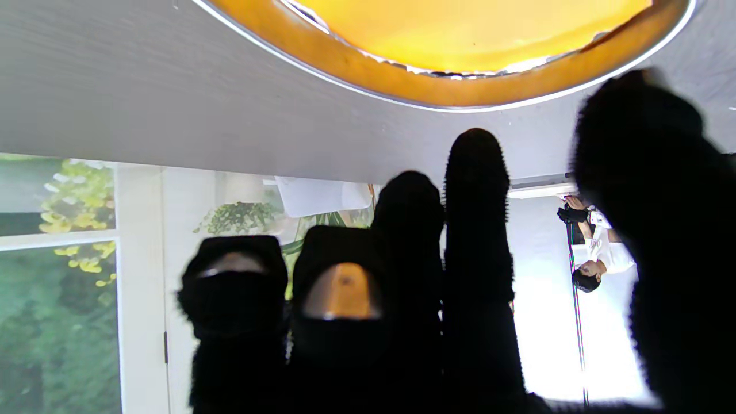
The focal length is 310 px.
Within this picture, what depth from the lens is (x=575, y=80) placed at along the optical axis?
0.545 feet

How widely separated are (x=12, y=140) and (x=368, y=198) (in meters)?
0.580

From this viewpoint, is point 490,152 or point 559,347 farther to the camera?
point 559,347

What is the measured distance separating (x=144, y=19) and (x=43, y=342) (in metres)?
0.342

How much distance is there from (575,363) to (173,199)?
387.7 cm

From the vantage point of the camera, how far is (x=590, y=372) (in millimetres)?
3069

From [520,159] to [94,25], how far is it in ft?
1.834

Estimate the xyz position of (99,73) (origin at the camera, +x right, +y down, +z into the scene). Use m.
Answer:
(-0.138, -0.065, 0.154)

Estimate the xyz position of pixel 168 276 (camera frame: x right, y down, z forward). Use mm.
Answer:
(-251, 88, 378)

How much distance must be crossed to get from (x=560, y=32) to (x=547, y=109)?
0.132 meters

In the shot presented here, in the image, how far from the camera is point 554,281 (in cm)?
321.0

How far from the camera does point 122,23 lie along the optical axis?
0.120 m

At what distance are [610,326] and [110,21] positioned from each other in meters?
3.938

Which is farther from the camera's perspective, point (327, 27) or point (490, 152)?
point (327, 27)

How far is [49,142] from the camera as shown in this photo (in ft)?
0.825

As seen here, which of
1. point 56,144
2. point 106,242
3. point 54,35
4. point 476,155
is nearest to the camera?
point 476,155

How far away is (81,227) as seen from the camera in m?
0.314

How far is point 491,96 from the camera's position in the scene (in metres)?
0.188

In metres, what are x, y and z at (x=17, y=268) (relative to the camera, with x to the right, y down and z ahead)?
(-0.321, 0.057, 0.275)

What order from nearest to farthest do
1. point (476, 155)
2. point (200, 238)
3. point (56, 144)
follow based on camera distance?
point (476, 155) < point (56, 144) < point (200, 238)

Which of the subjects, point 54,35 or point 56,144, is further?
point 56,144

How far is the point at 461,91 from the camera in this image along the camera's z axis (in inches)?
7.34

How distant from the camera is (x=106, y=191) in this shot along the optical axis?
0.332 meters
